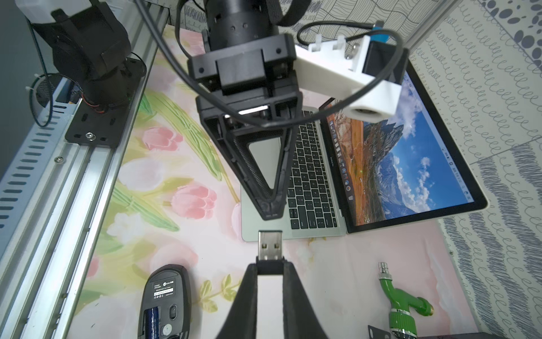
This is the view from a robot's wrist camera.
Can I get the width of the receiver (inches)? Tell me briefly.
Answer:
A grasp on the receiver requires a jaw opening of about 0.5 inches.
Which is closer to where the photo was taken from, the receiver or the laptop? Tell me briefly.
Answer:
Of the laptop and the receiver, the one nearer the lens is the receiver.
